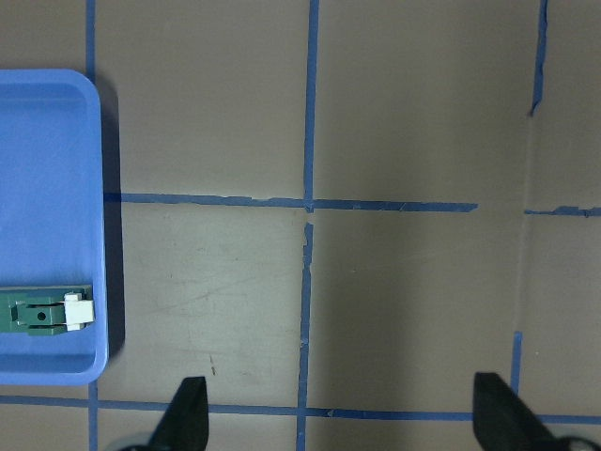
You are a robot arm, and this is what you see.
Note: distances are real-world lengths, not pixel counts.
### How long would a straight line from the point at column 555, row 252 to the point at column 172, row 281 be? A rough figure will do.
approx. 43cm

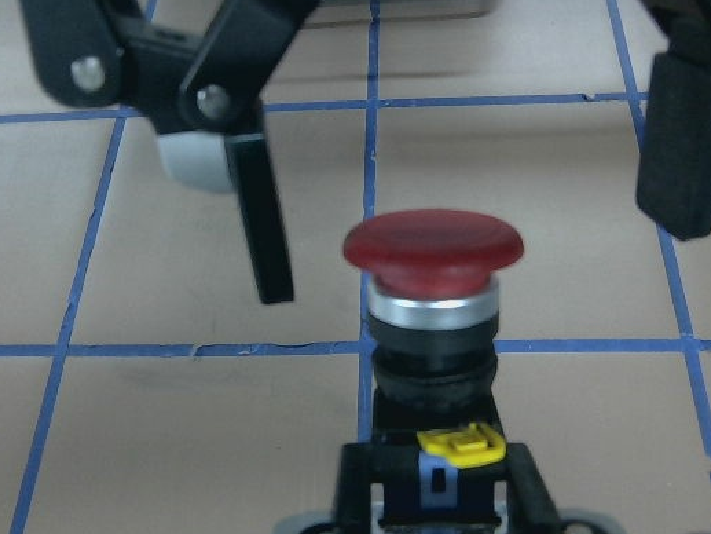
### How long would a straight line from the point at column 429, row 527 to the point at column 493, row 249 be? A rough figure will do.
approx. 6cm

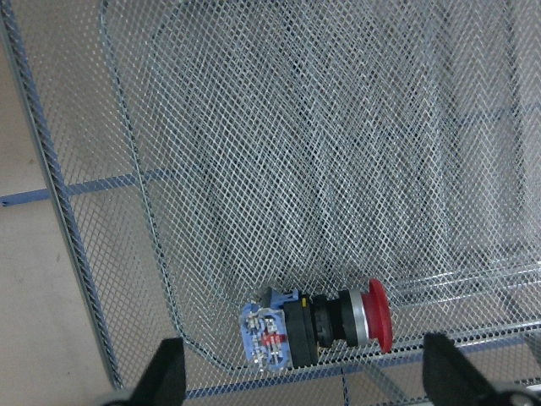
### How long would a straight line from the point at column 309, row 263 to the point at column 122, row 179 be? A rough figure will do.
approx. 19cm

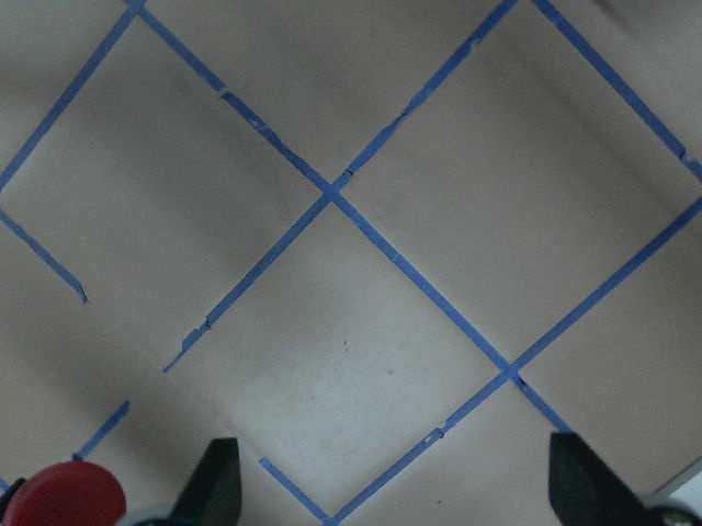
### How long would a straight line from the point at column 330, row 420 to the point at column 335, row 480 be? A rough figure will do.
approx. 7cm

